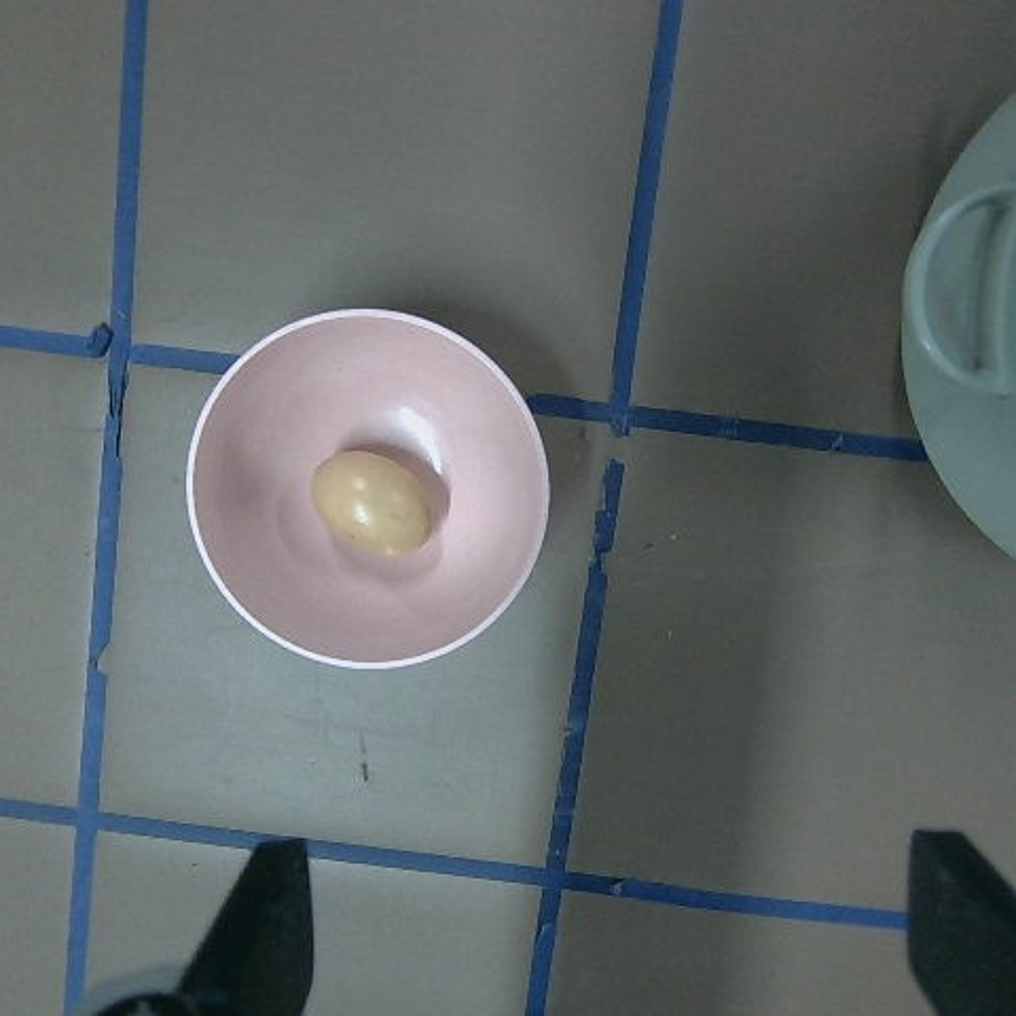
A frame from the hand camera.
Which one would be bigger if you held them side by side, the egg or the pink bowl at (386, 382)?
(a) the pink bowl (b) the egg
a
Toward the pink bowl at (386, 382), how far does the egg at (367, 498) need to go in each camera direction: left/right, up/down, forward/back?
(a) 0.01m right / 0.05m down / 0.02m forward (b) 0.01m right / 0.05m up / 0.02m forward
b
